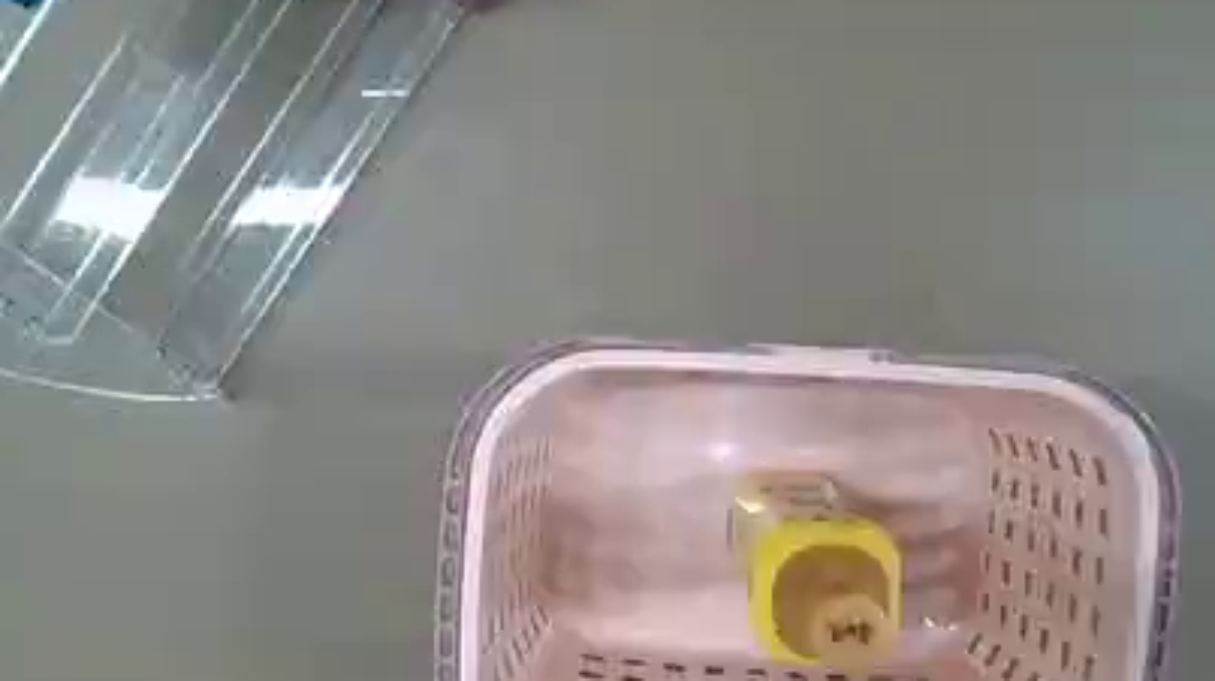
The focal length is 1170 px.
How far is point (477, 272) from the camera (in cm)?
64.7
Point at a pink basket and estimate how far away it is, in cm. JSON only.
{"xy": [607, 676], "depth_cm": 61.6}
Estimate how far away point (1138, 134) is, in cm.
63.3
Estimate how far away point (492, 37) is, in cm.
63.6
